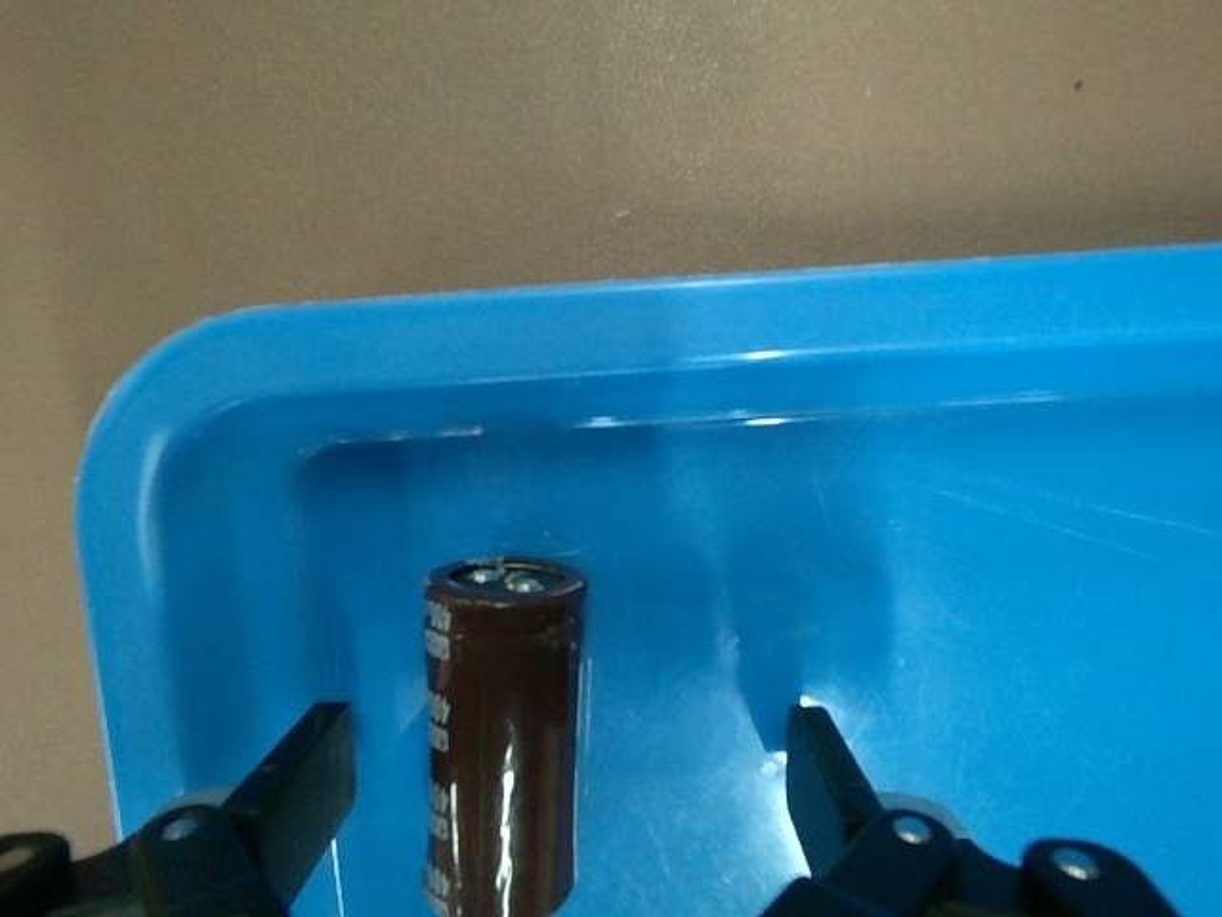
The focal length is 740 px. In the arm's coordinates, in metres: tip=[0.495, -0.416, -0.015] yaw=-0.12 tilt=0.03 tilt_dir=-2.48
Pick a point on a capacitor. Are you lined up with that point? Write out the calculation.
Capacitor: pixel (499, 736)
Where the gripper would land: (570, 746)
Offset right in the picture ≈ -0.009 m
Offset up in the picture ≈ 0.020 m
Picture right, in the arm's axes = (cos(yaw), sin(yaw)) = (cos(-0.12), sin(-0.12)) = (0.993, -0.120)
Picture up, in the arm's axes = (-sin(yaw), cos(yaw)) = (0.120, 0.993)
Move = offset right × picture right + offset up × picture up = -0.009 × (0.993, -0.120) + 0.020 × (0.120, 0.993) = (-0.007, 0.021) m
Target = tip + move = (0.495, -0.416) + (-0.007, 0.021) = (0.488, -0.395) m
Length of the move = √((-0.007)² + 0.021²) = 0.022 m
Lined up (within 0.02 m)? 0.022 ≥ 0.02, so no
